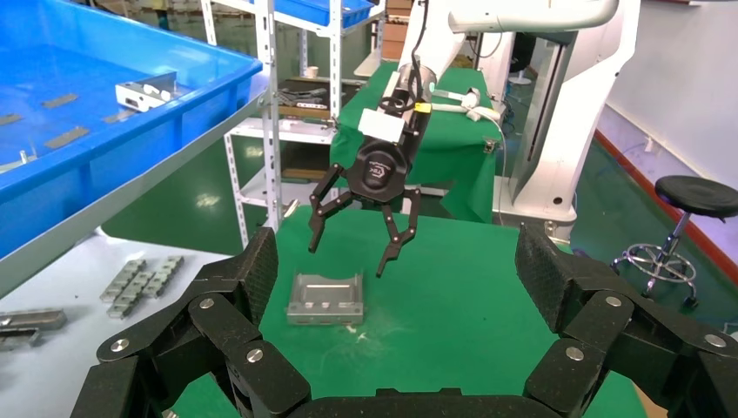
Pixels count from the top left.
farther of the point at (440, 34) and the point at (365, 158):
point at (440, 34)
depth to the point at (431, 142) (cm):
107.2
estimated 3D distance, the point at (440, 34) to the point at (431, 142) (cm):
58.4
